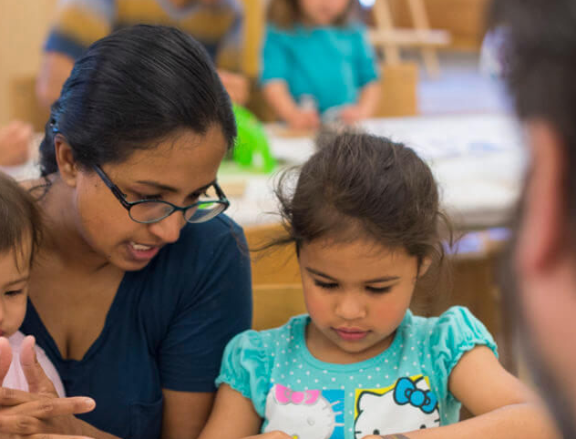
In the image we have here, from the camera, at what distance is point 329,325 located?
1.49m

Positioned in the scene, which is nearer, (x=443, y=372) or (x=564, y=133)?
(x=564, y=133)

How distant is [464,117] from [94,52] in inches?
112

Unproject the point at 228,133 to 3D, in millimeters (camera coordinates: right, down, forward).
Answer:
(-97, -139, 1529)

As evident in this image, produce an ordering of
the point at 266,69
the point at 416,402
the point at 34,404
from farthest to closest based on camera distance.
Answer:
the point at 266,69 → the point at 416,402 → the point at 34,404

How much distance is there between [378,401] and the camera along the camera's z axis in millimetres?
1494

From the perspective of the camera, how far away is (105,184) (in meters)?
1.46

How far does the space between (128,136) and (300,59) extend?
2.82m

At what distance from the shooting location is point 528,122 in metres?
0.59

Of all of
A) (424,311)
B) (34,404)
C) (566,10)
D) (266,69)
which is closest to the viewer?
(566,10)

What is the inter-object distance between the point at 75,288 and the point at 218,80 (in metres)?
0.43

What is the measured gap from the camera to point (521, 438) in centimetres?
138

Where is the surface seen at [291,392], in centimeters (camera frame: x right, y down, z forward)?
(1, 28, 151)

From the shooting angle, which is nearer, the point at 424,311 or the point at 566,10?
the point at 566,10

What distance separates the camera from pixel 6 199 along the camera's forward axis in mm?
1456

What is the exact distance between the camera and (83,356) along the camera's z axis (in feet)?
5.10

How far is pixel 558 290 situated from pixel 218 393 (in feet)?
3.45

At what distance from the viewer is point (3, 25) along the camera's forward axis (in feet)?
15.3

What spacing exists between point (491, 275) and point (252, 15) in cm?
277

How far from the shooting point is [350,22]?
429cm

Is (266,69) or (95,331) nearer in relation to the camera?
(95,331)

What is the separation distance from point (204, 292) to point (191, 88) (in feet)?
1.17

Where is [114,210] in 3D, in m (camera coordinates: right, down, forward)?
(-0.27, -0.01, 1.47)
